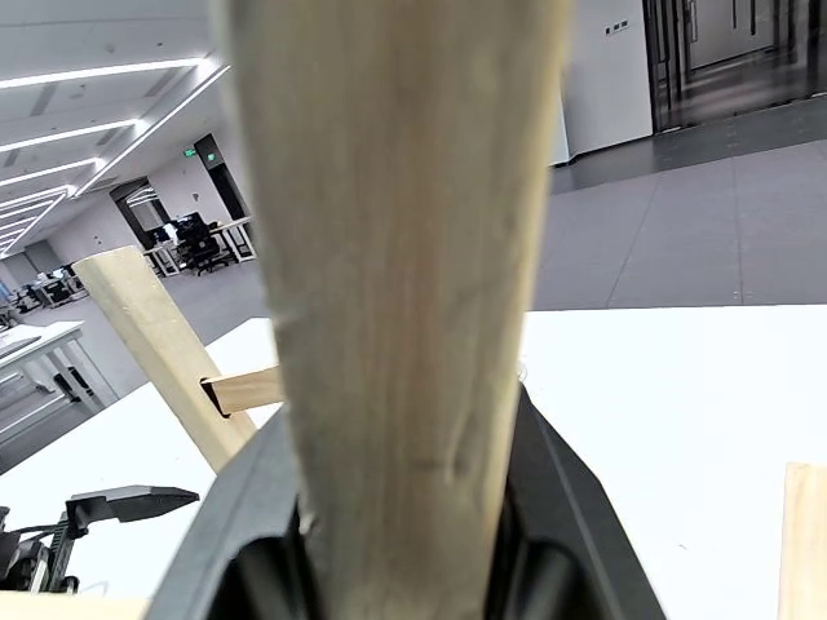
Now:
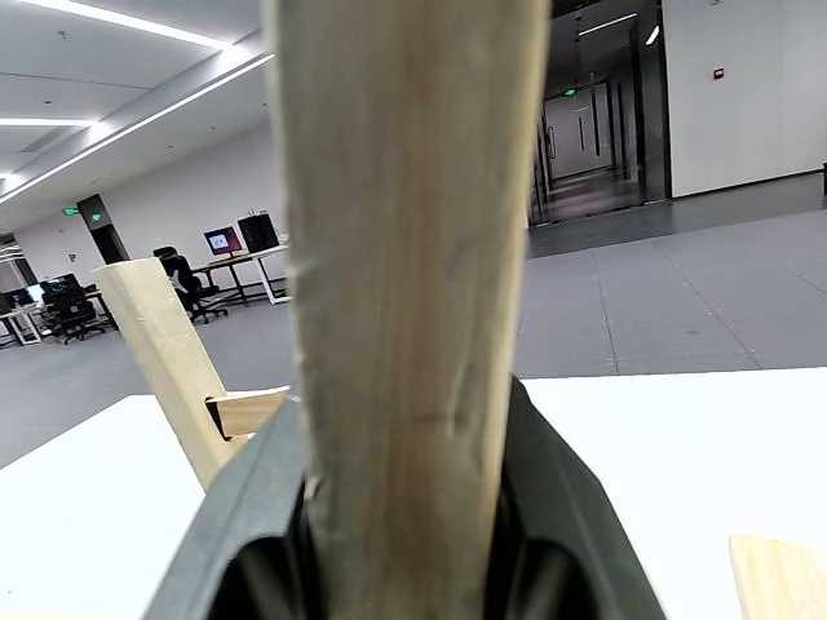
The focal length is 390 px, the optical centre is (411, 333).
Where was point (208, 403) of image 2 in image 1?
moved
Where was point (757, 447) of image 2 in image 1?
out of view
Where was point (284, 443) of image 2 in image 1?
on the gripper
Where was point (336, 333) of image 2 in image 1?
moved
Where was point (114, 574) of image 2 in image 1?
hidden
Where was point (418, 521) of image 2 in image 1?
moved
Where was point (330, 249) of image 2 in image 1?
moved
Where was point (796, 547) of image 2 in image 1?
out of view
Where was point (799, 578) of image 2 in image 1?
out of view
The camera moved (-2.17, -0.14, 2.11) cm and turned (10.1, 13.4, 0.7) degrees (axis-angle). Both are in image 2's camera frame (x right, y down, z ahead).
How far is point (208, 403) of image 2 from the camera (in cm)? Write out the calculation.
Same point in image 1: it moved, so can't triangulate
Estimated depth ≈ 22.6 cm
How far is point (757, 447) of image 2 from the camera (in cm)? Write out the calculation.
Same point in image 1: out of view, so can't triangulate
Estimated depth ≈ 27.7 cm
